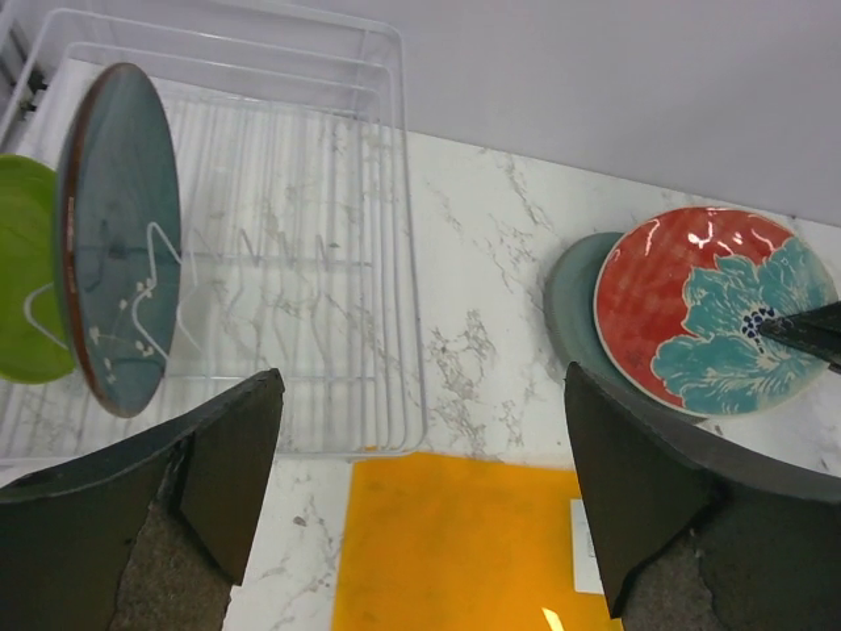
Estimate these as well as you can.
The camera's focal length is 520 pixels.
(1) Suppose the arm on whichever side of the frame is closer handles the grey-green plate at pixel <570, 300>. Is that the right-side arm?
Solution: Yes
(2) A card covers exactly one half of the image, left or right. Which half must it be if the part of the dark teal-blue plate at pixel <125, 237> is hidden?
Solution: Left
